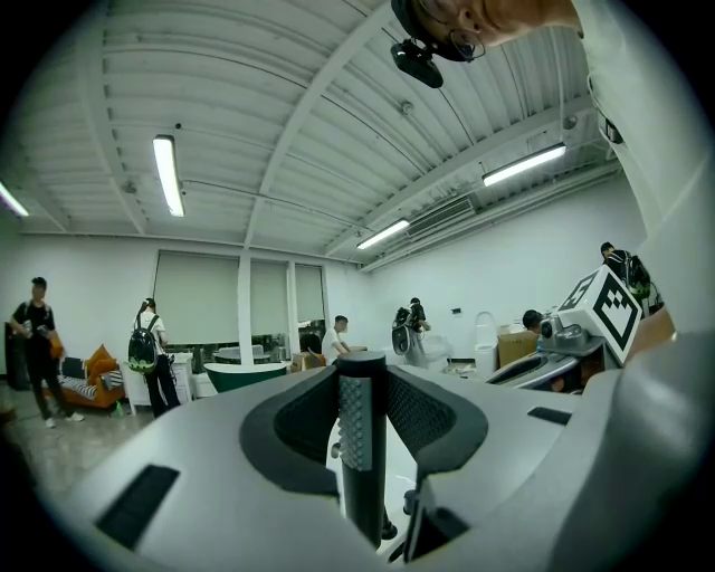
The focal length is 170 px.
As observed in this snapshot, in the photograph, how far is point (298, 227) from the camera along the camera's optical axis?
277.1cm

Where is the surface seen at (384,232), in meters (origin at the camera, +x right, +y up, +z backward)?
(0.421, 0.875, -2.712)

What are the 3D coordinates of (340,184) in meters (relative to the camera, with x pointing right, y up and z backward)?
(-0.246, 1.287, -1.961)

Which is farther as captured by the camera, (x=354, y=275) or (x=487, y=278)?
(x=354, y=275)

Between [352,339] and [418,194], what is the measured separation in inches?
126.64

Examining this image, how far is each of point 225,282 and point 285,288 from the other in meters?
1.17

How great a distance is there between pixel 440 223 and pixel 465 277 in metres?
1.14

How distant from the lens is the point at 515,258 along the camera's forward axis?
2.29 metres

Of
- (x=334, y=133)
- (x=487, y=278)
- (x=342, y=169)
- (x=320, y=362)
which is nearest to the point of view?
(x=334, y=133)

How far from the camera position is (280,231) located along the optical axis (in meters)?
2.79

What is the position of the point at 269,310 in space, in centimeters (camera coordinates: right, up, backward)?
(-173.0, -47.4, -301.9)

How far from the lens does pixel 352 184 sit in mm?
1997

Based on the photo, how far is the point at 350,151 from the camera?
4.873 ft

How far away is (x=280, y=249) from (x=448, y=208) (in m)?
3.07

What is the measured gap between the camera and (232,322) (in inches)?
98.60

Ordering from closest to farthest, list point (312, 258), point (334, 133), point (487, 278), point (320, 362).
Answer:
1. point (334, 133)
2. point (320, 362)
3. point (487, 278)
4. point (312, 258)

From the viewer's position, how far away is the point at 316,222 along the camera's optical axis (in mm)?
2723

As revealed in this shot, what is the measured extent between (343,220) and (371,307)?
8.577 feet

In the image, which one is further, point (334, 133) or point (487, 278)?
point (487, 278)

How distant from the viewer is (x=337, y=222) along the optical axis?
2.82m

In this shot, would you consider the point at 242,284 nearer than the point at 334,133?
No

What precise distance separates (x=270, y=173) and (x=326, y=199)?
2.952 ft

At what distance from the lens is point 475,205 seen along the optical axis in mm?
2618
